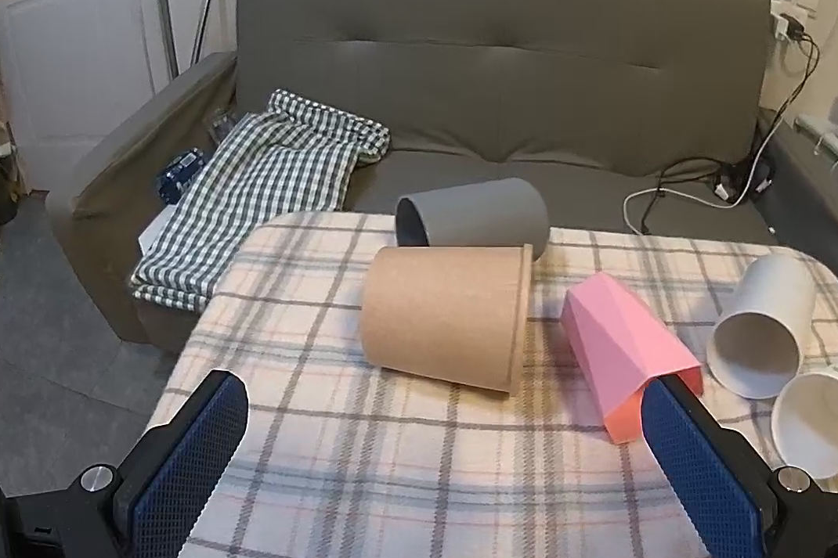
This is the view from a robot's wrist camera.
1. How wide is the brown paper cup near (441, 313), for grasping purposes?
approximately 3.4 inches
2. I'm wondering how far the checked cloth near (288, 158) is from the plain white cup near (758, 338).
approximately 29.2 inches
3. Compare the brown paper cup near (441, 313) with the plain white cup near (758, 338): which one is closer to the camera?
the brown paper cup
